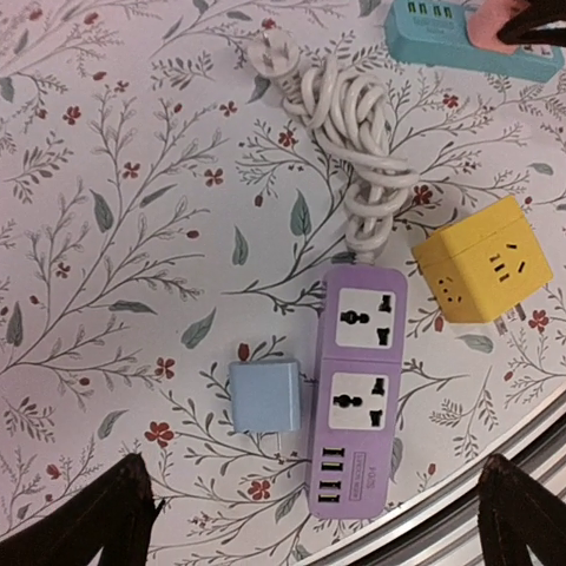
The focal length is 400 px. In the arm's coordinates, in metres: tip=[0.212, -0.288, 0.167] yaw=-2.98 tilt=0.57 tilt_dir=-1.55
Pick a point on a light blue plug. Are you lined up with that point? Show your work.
Light blue plug: at (264, 396)
Spot straight below the gripper: (293, 396)
Error right in the picture ≈ -0.017 m
Error up in the picture ≈ 0.000 m
Picture right, in the arm's axes = (cos(yaw), sin(yaw)) = (cos(-2.98), sin(-2.98)) = (-0.987, -0.161)
Picture up, in the arm's axes = (-sin(yaw), cos(yaw)) = (0.161, -0.987)
Move = error right × picture right + error up × picture up = -0.017 × (-0.987, -0.161) + 0.000 × (0.161, -0.987) = (0.017, 0.003) m
New position = tip + move = (0.212, -0.288) + (0.017, 0.003) = (0.229, -0.285) m
Length of the move = √(0.017² + 0.003²) = 0.017 m
Lined up (within 0.02 m)? 0.017 < 0.02, so yes
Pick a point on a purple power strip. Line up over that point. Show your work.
Purple power strip: at (357, 387)
Spot straight below the gripper: (293, 396)
Error right in the picture ≈ 0.036 m
Error up in the picture ≈ 0.005 m
Picture right, in the arm's axes = (cos(yaw), sin(yaw)) = (cos(-2.98), sin(-2.98)) = (-0.987, -0.161)
Picture up, in the arm's axes = (-sin(yaw), cos(yaw)) = (0.161, -0.987)
Move = error right × picture right + error up × picture up = 0.036 × (-0.987, -0.161) + 0.005 × (0.161, -0.987) = (-0.035, -0.011) m
New position = tip + move = (0.212, -0.288) + (-0.035, -0.011) = (0.177, -0.299) m
Length of the move = √((-0.035)² + (-0.011)²) = 0.037 m
Already lined up (within 0.02 m)? 0.037 ≥ 0.02, so no
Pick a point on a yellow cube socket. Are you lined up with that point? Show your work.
Yellow cube socket: at (484, 261)
Spot straight below the gripper: (293, 396)
Error right in the picture ≈ 0.104 m
Error up in the picture ≈ 0.076 m
Picture right, in the arm's axes = (cos(yaw), sin(yaw)) = (cos(-2.98), sin(-2.98)) = (-0.987, -0.161)
Picture up, in the arm's axes = (-sin(yaw), cos(yaw)) = (0.161, -0.987)
Move = error right × picture right + error up × picture up = 0.104 × (-0.987, -0.161) + 0.076 × (0.161, -0.987) = (-0.090, -0.092) m
New position = tip + move = (0.212, -0.288) + (-0.090, -0.092) = (0.122, -0.380) m
Length of the move = √((-0.090)² + (-0.092)²) = 0.129 m
Lined up (within 0.02 m)? 0.129 ≥ 0.02, so no
